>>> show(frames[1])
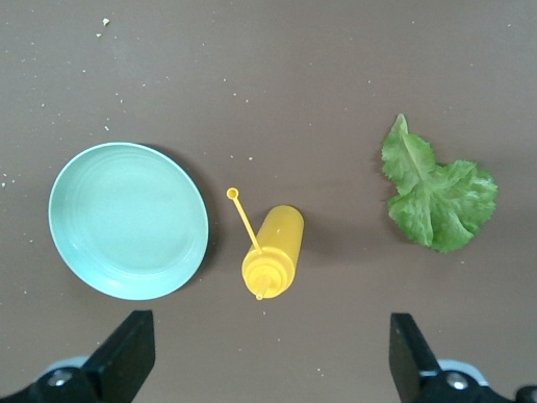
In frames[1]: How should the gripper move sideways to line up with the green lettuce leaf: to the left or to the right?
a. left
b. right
b
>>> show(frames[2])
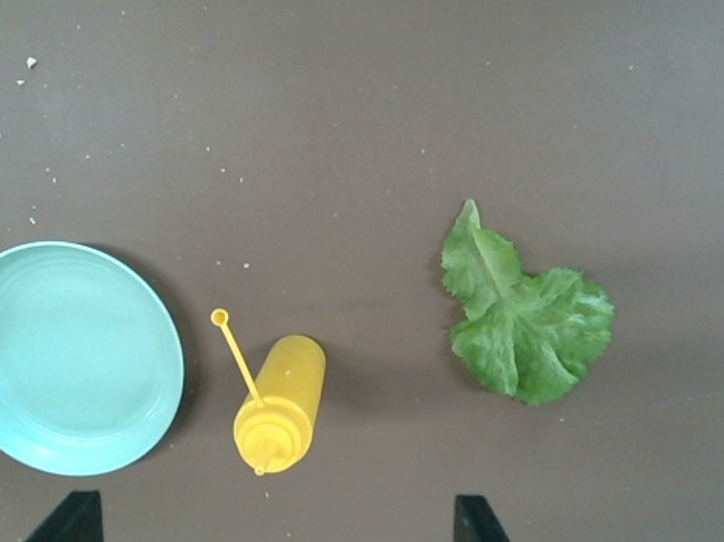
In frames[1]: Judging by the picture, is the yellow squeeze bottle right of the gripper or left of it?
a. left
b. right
a
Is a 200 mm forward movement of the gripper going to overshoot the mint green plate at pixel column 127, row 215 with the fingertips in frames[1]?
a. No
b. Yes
a
